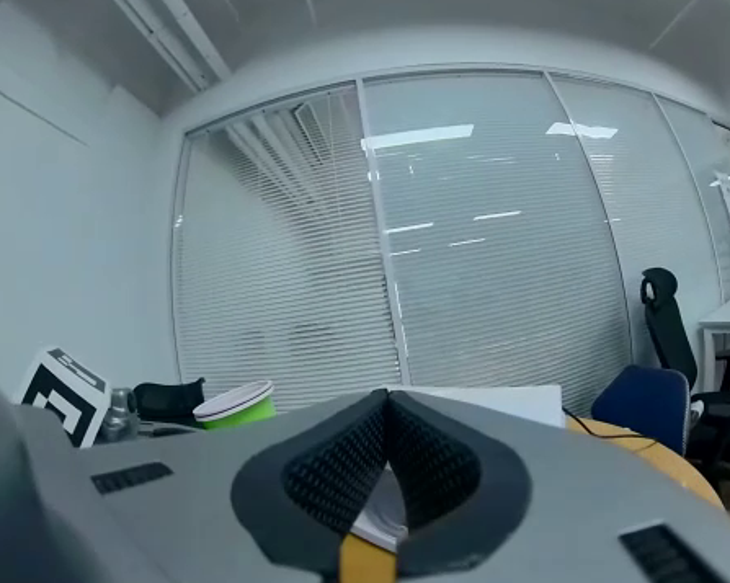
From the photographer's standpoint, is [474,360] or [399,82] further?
[399,82]

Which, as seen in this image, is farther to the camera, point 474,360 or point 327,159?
point 327,159

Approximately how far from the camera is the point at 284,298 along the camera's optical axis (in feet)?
3.594

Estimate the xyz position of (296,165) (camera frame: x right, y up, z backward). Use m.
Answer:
(-0.356, 0.625, -1.127)

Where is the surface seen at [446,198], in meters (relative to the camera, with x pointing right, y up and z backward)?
(0.365, 0.415, -1.012)

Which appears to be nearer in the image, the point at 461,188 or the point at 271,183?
the point at 461,188

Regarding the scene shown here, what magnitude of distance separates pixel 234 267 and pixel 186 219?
46.5 centimetres

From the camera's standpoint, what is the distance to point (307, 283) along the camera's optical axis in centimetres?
108.4

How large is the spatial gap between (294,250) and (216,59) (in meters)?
1.458

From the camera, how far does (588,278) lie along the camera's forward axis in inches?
35.48

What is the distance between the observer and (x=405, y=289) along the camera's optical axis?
40.06 inches

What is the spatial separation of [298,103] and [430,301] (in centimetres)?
129.8

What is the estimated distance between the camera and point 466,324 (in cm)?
97.7

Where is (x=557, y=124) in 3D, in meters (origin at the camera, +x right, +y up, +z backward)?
(1.068, 0.911, -0.943)

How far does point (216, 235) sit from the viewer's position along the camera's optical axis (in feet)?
3.832

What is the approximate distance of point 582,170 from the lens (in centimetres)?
91.8

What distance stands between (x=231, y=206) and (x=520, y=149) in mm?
1525

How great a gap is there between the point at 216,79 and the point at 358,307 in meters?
1.853

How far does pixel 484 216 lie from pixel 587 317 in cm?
69.5

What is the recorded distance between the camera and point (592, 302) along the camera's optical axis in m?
0.894

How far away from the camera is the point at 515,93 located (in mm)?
985
